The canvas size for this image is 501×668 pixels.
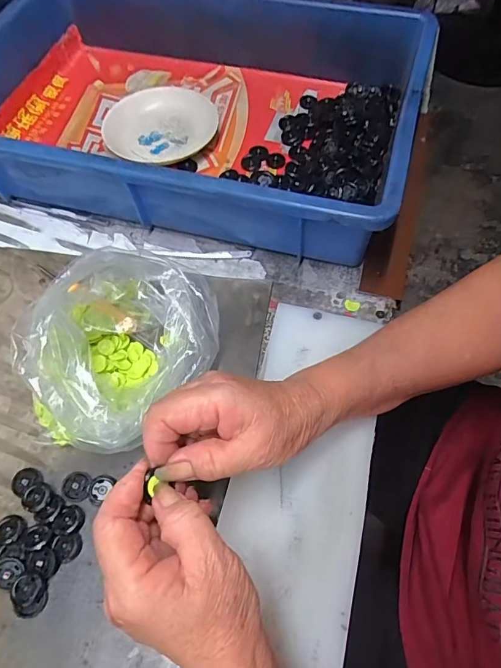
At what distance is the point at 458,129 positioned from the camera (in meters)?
1.291

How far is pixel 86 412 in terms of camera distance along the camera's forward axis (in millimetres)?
277

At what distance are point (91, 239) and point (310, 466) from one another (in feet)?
0.962

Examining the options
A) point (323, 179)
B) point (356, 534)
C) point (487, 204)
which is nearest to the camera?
point (356, 534)

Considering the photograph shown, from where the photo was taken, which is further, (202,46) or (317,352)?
(202,46)

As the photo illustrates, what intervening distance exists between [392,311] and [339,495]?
165 millimetres

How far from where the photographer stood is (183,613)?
0.184 m

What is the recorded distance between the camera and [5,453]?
0.318m

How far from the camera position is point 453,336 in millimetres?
282

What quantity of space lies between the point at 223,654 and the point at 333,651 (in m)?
0.090

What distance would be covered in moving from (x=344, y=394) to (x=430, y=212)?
110.8 centimetres

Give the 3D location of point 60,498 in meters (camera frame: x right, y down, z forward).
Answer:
(-0.131, 0.116, 0.296)

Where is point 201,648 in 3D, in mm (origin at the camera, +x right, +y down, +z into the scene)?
(-22, 144, 185)

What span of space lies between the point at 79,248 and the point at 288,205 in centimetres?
20.9

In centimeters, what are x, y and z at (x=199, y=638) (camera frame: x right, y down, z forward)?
(-2.3, 13.9, 18.5)

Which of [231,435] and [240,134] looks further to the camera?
[240,134]

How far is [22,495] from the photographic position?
297mm

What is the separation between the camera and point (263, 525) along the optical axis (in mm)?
274

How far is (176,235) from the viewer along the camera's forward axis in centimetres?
42.2

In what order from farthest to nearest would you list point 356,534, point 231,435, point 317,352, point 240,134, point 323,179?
point 240,134 > point 323,179 > point 317,352 > point 356,534 > point 231,435

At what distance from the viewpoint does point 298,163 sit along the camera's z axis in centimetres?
44.1

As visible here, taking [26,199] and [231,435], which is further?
[26,199]

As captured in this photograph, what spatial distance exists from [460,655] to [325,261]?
1.015 feet
